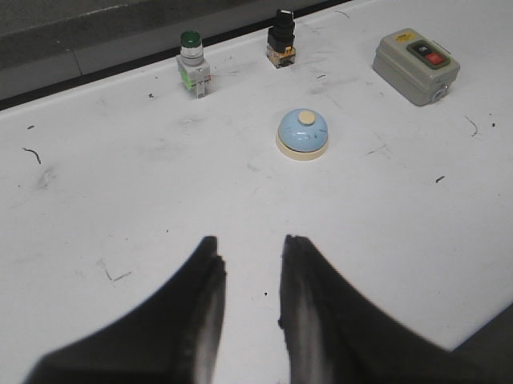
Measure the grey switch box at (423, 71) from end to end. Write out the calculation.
Real size ≈ 10.7 cm
Opposite edges: (382, 39), (446, 90)
Apparent size = √((446 - 382)² + (90 - 39)²) = 82 px
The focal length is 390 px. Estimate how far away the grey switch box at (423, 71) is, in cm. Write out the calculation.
Distance from the camera = focal length × real size / apparent size = 390 × 10.7 / 82 = 50.9 cm
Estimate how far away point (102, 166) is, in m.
0.446
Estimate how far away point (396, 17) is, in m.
0.650
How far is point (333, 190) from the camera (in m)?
0.441
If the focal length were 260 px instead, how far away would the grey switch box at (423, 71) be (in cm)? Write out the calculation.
Distance from the camera = focal length × real size / apparent size = 260 × 10.7 / 82 = 33.9 cm
